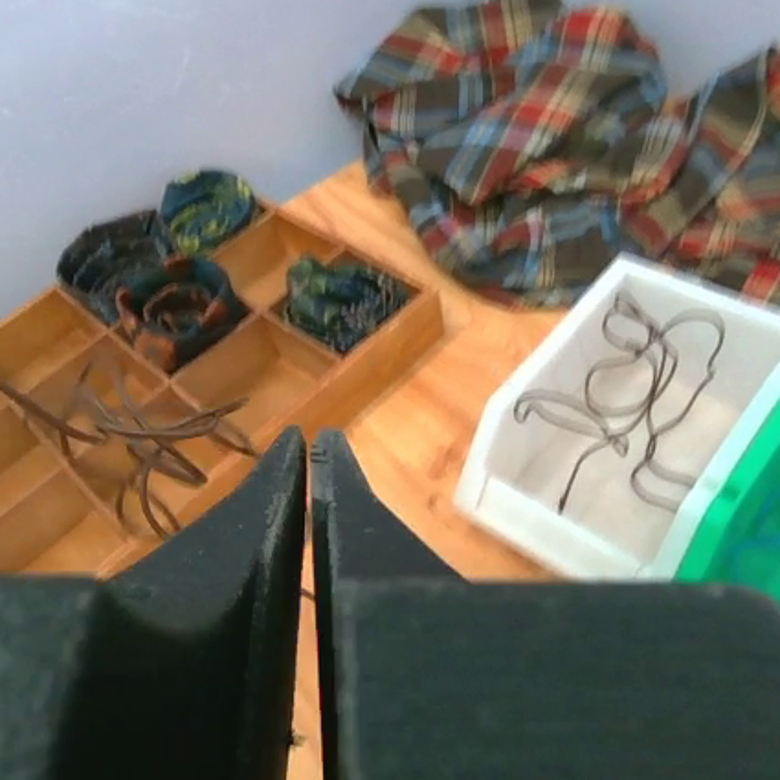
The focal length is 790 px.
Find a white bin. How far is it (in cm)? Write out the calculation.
Pixel: (516, 465)
Opposite edges: (537, 559), (707, 282)
Span in pixels = √((707 - 537)² + (559 - 282)²) = 325 px
Actual span ≈ 18.8 cm
Depth = focal length · actual span / span in pixels = 790 · 18.8 / 325 = 45.7 cm
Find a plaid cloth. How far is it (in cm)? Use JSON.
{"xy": [549, 166], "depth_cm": 62.7}
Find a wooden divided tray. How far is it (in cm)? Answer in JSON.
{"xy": [46, 498], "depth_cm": 49.8}
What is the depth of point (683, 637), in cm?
3.2
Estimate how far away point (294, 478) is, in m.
0.115
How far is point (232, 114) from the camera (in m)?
0.709
